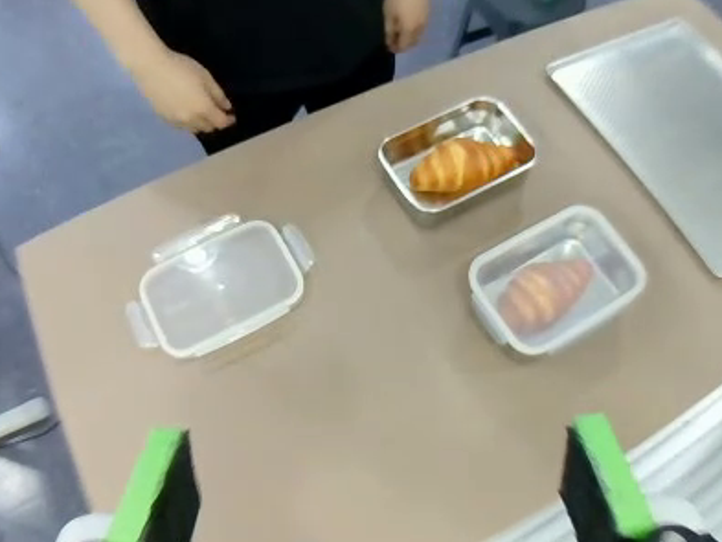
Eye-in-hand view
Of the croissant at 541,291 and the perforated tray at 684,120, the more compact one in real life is the croissant.
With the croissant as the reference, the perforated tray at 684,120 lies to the right in the picture.
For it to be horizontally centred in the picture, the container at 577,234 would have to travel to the left.
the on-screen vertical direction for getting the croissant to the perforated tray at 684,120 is up
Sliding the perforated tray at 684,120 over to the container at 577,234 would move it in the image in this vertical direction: down.
